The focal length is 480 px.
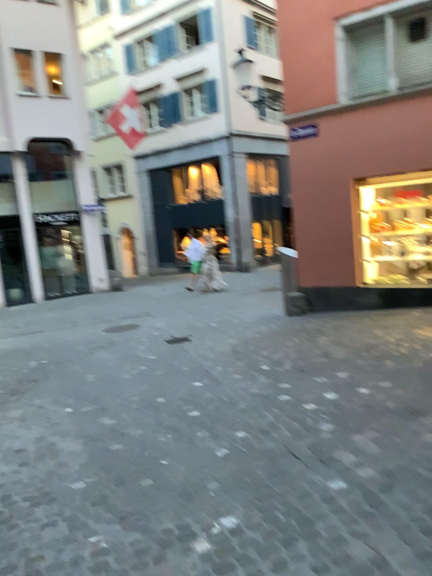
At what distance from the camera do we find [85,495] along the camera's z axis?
9.57 feet

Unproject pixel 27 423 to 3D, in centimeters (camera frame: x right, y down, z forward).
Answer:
(-172, 129, 436)

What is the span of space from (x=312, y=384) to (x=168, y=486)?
7.15 ft

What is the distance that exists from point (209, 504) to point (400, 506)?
1017mm

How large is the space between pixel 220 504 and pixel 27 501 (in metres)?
1.20

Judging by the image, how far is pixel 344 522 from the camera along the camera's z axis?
93.3 inches

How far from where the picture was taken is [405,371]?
4.78m

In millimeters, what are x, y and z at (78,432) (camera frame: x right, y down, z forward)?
(-1144, 1262, 4008)

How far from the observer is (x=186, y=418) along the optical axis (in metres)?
4.12

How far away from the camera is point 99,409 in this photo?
455 centimetres

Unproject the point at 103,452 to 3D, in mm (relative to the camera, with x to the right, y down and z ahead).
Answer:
(-829, 1268, 3549)

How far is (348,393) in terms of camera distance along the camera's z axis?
4.34 metres

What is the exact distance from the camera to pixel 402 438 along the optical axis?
328cm

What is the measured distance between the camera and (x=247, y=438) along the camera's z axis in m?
3.58

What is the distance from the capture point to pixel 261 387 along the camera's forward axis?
15.8ft
